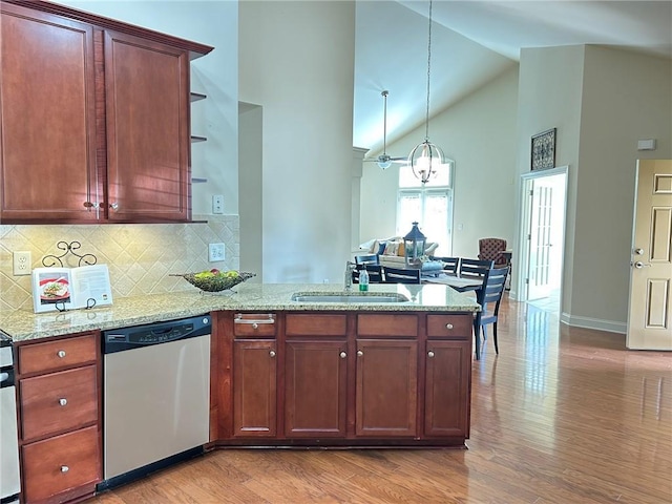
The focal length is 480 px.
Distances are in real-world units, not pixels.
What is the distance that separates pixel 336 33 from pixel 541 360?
3.96 m

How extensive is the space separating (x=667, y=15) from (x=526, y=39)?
2553 millimetres

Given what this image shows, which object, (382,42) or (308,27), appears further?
(382,42)

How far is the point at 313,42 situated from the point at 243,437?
388 centimetres

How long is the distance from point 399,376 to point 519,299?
5761 millimetres

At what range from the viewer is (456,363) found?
272 cm

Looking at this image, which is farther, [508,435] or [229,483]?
[508,435]

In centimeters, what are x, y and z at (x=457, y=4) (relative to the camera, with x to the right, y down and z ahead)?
(149, -305, 587)

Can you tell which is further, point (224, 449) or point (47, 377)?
point (224, 449)

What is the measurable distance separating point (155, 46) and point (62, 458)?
2.12 metres

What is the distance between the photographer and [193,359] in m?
2.56

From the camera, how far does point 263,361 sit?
2.70m

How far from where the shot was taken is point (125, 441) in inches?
92.0

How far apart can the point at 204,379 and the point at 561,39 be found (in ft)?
19.1

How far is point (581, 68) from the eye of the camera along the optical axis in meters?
5.90

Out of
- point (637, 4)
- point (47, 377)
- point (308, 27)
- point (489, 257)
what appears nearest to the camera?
point (47, 377)

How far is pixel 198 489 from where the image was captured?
237 cm

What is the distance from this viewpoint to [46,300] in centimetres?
235

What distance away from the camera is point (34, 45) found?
2.21 metres

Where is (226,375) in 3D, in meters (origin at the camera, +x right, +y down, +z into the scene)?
(-0.62, 0.70, 2.70)

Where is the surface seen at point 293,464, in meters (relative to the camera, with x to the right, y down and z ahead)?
(-0.23, 1.17, 2.63)

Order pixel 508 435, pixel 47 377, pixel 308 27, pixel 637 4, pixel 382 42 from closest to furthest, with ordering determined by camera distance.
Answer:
pixel 47 377
pixel 508 435
pixel 637 4
pixel 308 27
pixel 382 42

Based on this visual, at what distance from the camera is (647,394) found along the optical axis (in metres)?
3.73
